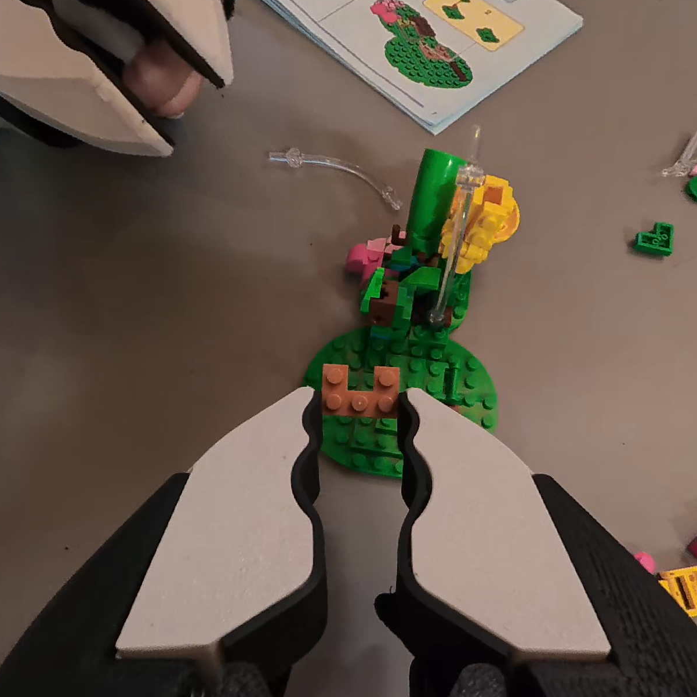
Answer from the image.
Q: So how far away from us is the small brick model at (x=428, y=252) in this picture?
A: Depth: 0.196 metres.
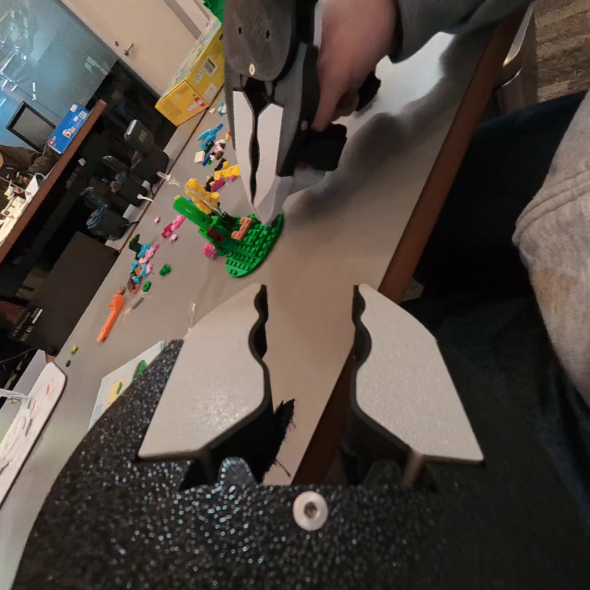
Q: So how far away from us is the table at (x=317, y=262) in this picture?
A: Depth: 0.217 metres.
